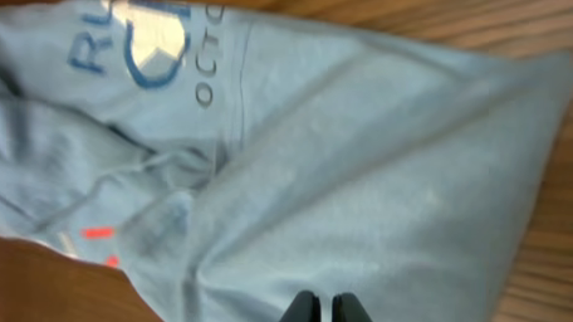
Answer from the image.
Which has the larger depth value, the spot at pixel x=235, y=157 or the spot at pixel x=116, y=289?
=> the spot at pixel x=116, y=289
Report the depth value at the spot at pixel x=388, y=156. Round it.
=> 20 centimeters
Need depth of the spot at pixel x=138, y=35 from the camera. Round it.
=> 28 centimeters
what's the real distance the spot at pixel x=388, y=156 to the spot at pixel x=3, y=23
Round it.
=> 33 centimeters
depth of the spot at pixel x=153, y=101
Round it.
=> 29 centimeters
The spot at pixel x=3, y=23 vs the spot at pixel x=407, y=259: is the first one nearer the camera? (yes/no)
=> no
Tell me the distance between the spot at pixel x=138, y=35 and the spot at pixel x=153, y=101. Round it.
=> 4 centimeters
